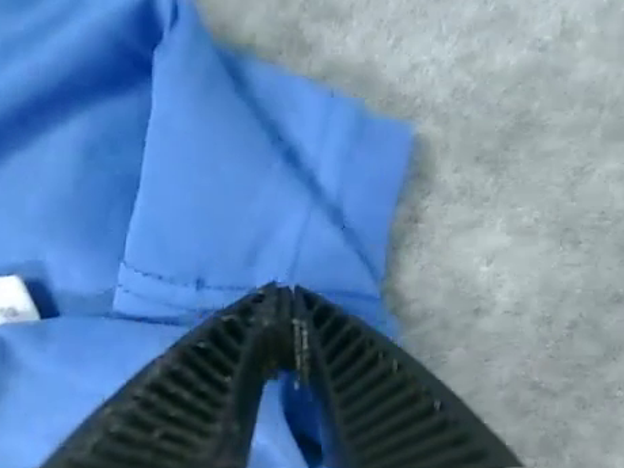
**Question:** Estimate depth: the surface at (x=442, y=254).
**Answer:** 179 millimetres

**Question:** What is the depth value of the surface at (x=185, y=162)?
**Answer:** 150 millimetres

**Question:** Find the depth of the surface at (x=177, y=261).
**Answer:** 160 millimetres

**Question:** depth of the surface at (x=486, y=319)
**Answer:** 187 millimetres

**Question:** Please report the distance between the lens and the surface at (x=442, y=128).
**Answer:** 165 millimetres

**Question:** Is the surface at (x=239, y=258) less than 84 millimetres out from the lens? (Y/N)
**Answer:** N

